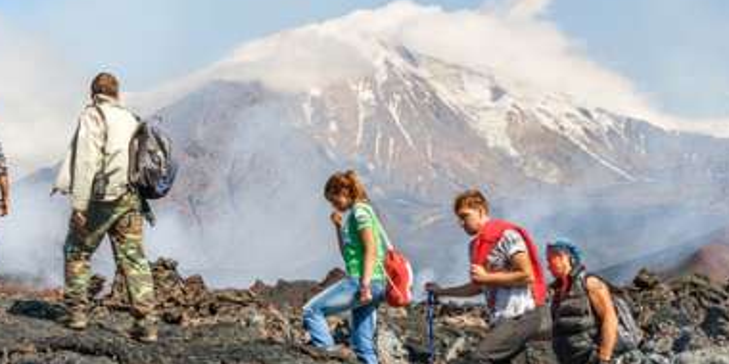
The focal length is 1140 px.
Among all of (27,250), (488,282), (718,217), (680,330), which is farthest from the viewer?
(718,217)

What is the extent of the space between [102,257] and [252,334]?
104 ft

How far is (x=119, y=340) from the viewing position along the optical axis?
8.14 metres

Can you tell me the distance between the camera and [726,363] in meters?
14.5

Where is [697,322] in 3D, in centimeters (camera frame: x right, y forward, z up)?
(581, 1966, -247)

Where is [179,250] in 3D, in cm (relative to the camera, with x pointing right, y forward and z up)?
(-1227, 7539, -456)

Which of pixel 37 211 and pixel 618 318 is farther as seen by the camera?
pixel 37 211

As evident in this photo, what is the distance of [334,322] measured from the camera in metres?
15.1

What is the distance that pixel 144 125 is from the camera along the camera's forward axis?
8.69 metres

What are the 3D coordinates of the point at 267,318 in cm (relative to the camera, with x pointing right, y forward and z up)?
(-101, 1181, -144)

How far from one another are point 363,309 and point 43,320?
8.45 feet

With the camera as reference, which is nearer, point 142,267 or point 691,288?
point 142,267

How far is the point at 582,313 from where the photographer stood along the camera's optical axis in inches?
315

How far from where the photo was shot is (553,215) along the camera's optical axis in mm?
77892

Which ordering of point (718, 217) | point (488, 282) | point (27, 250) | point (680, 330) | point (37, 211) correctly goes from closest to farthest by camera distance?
point (488, 282)
point (680, 330)
point (27, 250)
point (37, 211)
point (718, 217)

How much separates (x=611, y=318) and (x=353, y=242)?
192 cm

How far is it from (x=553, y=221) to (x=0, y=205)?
6585 centimetres

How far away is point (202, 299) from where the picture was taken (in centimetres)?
1227

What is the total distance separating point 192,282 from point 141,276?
17.3ft

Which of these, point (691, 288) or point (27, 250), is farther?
point (27, 250)

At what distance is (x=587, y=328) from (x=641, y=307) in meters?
12.2

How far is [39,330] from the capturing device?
334 inches

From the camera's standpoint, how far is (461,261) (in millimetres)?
48189
